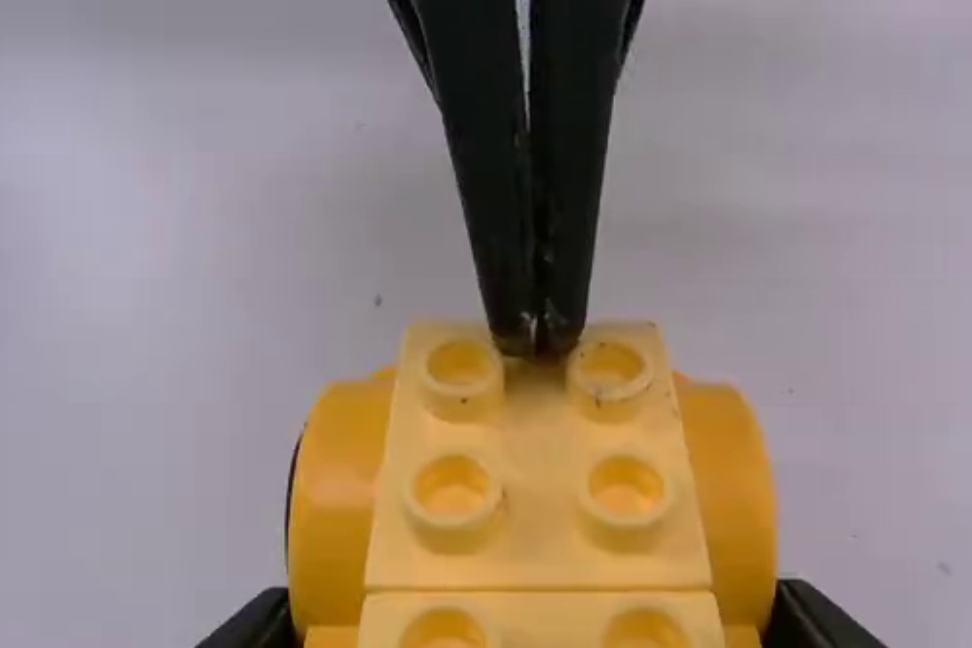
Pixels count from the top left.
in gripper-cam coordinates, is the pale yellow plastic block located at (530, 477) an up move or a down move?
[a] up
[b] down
a
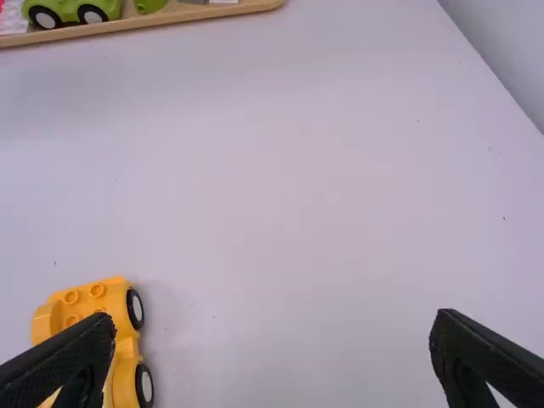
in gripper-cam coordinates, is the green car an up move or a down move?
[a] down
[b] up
b
